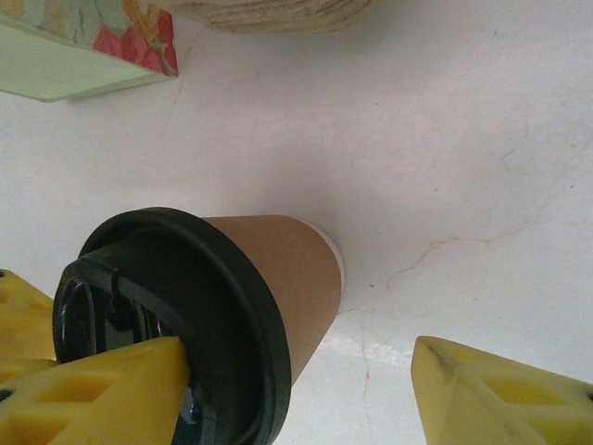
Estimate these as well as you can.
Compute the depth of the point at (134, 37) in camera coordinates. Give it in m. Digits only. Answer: 0.18
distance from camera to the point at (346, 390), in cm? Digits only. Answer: 19
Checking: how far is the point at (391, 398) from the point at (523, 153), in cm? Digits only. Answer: 13
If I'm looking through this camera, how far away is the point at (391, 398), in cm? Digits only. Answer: 18
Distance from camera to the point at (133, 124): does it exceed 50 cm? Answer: no
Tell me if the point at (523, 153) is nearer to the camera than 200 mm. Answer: yes
